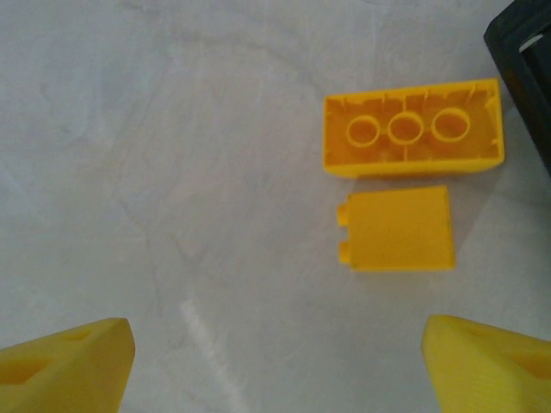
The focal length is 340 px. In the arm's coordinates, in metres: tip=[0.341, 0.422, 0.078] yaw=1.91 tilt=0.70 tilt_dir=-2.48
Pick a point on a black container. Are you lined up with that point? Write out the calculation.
Black container: at (525, 43)
Where the gripper would land if lowered vertically: (312, 312)
Error right in the picture ≈ 0.080 m
Error up in the picture ≈ 0.092 m
Picture right, in the arm's axes = (cos(yaw), sin(yaw)) = (cos(1.91), sin(1.91)) = (-0.333, 0.943)
Picture up, in the arm's axes = (-sin(yaw), cos(yaw)) = (-0.943, -0.333)
Move = error right × picture right + error up × picture up = 0.080 × (-0.333, 0.943) + 0.092 × (-0.943, -0.333) = (-0.113, 0.045) m
New position = tip + move = (0.341, 0.422) + (-0.113, 0.045) = (0.228, 0.467) m
Distance to move = √((-0.113)² + 0.045²) = 0.122 m
Lined up (within 0.02 m)? 0.122 ≥ 0.02, so no
